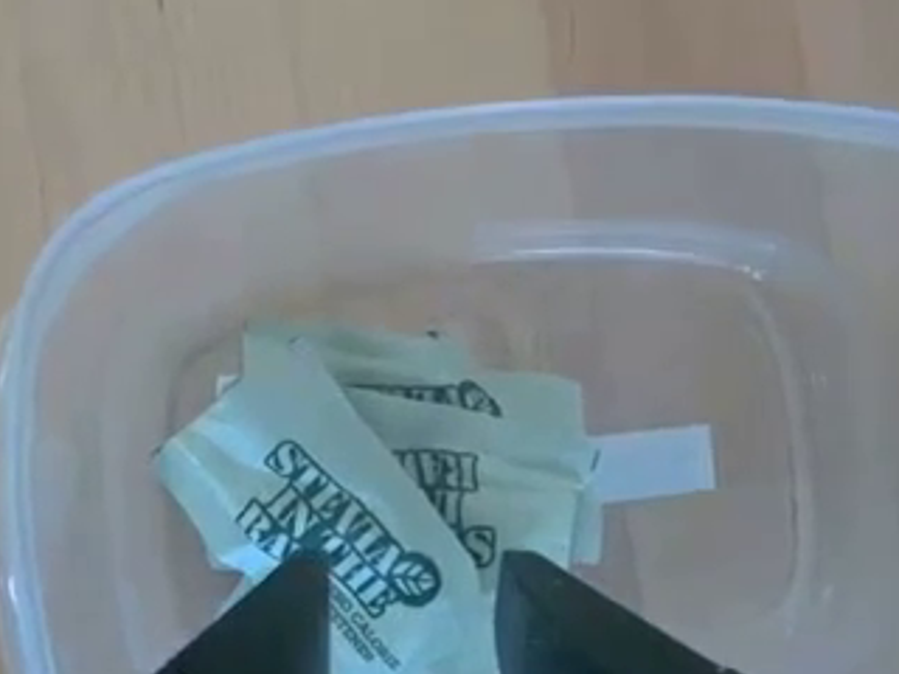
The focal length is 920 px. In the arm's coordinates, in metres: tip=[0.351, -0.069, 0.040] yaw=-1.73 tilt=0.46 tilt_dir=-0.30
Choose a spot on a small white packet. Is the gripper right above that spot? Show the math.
Small white packet: pixel (287, 484)
Spot straight below the gripper: (391, 593)
Error right in the picture ≈ -0.017 m
Error up in the picture ≈ 0.017 m
Picture right, in the arm's axes = (cos(yaw), sin(yaw)) = (cos(-1.73), sin(-1.73)) = (-0.159, -0.987)
Picture up, in the arm's axes = (-sin(yaw), cos(yaw)) = (0.987, -0.159)
Move = error right × picture right + error up × picture up = -0.017 × (-0.159, -0.987) + 0.017 × (0.987, -0.159) = (0.019, 0.014) m
Goal = tip + move = (0.351, -0.069) + (0.019, 0.014) = (0.370, -0.055) m
Length of the move = √(0.019² + 0.014²) = 0.024 m
Lined up (within 0.02 m)? 0.024 ≥ 0.02, so no
